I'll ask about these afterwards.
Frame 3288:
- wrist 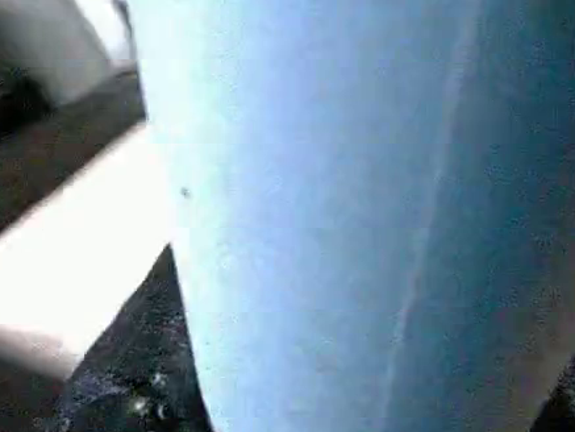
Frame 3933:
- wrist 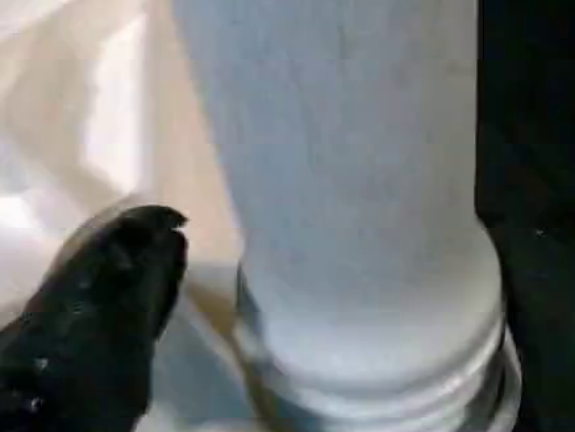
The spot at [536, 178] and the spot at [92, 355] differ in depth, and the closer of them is the spot at [92, 355].
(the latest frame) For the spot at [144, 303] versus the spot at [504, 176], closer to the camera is the spot at [144, 303].
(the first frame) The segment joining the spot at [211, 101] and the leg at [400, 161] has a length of 1.6 cm.
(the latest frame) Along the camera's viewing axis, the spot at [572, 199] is 17.1 cm out.
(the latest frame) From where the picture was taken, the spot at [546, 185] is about 18.0 cm away.
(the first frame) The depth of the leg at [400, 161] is 3.9 cm.
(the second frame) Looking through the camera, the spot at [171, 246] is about 8.0 cm away.
